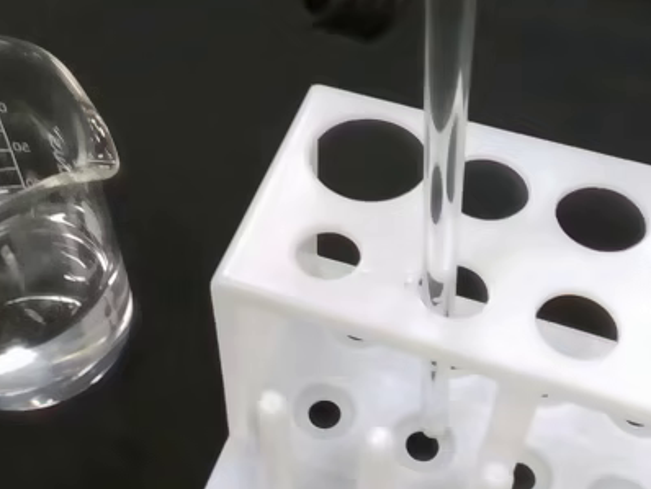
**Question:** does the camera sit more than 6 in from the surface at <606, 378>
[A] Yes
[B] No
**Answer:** A

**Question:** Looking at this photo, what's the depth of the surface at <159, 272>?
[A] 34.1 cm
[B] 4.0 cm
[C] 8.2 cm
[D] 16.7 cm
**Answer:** A

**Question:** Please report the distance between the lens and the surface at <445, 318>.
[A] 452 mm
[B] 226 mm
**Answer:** B

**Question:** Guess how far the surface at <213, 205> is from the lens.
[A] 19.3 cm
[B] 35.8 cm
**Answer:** B

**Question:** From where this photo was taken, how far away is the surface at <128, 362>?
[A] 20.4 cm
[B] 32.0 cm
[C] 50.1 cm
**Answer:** B

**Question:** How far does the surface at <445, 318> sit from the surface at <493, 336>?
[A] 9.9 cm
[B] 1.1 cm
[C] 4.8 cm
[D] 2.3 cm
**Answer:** B

